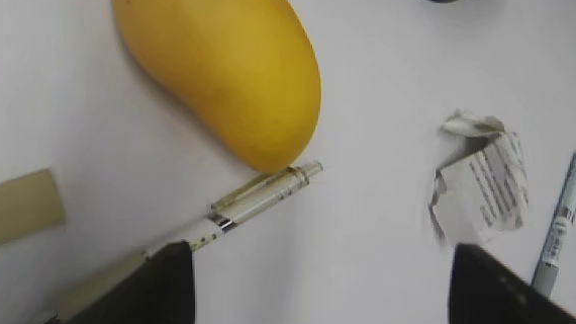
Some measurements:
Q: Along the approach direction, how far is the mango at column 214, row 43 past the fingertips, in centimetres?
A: 8.4 centimetres
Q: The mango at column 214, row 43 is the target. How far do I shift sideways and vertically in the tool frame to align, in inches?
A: 1.5 inches left, 1.6 inches up
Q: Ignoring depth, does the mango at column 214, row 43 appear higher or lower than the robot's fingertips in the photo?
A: higher
